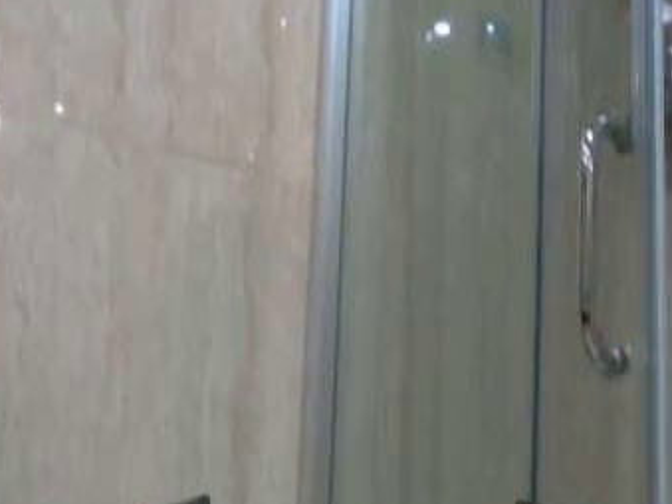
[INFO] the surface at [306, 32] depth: 90.4 centimetres.
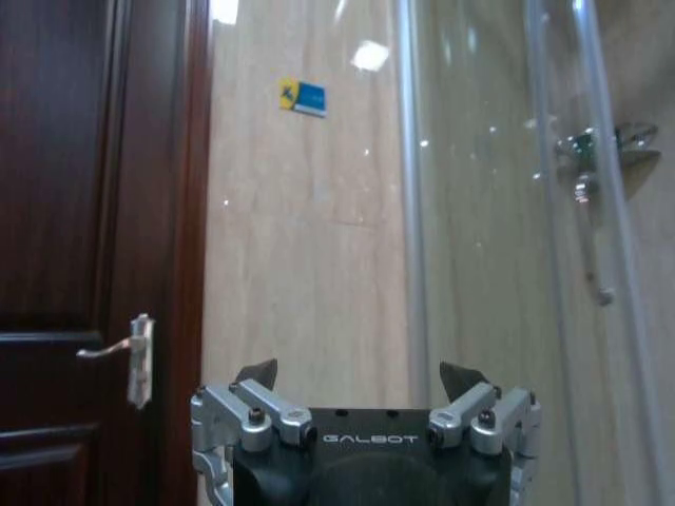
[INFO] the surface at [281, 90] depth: 84.0 centimetres.
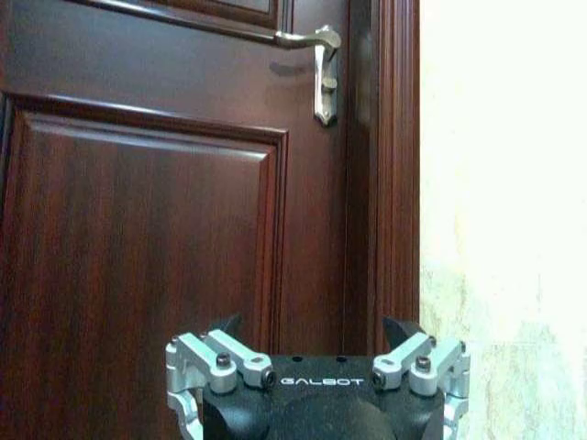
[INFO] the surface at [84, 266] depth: 46.4 centimetres.
